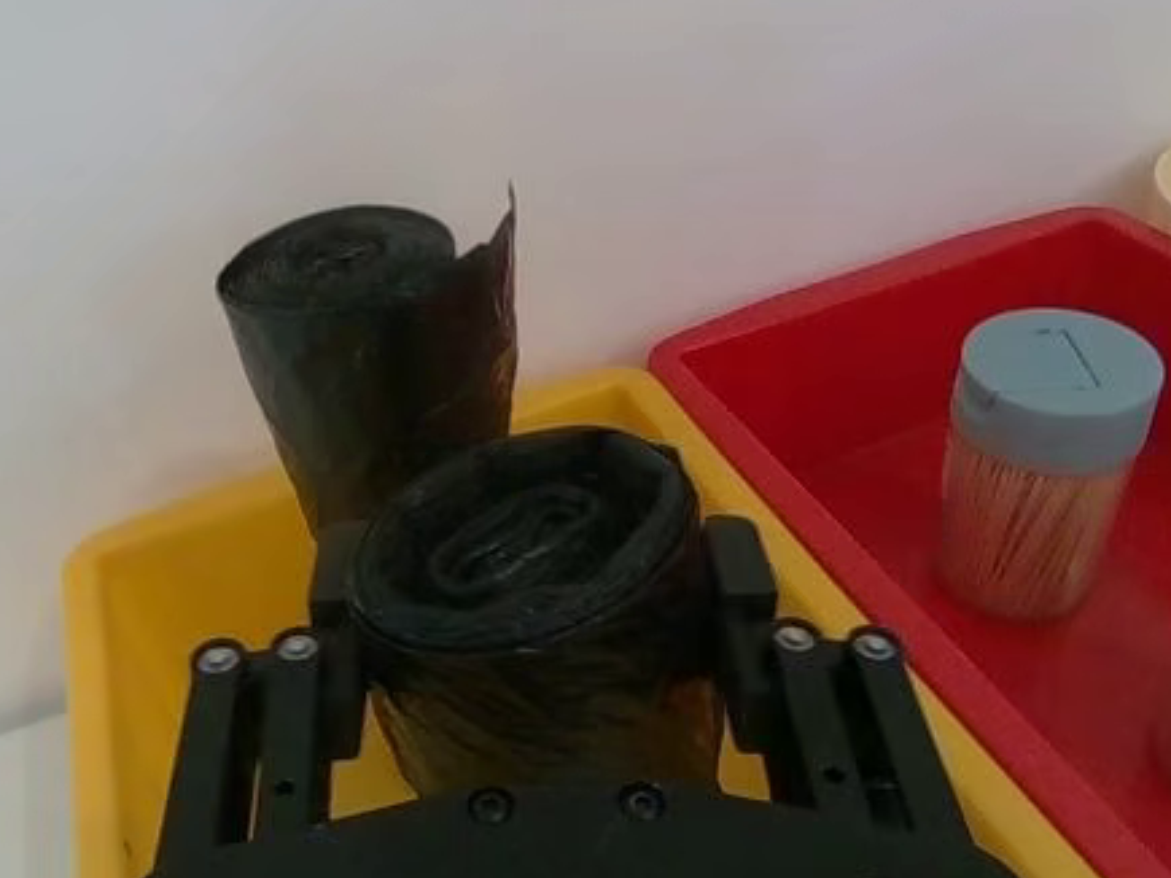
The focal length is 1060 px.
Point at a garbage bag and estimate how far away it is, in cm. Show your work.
Location: (378, 335)
Edge pixels: (256, 394), (513, 305)
Size in pixels = √((513 − 256)² + (394 − 305)²) = 272 px
Actual size ≈ 5.8 cm
Depth = focal length × actual size ÷ size in pixels = 1060 × 5.8 ÷ 272 = 22.6 cm
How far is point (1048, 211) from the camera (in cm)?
42.4
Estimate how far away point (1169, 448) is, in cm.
38.3
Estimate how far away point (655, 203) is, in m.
0.350
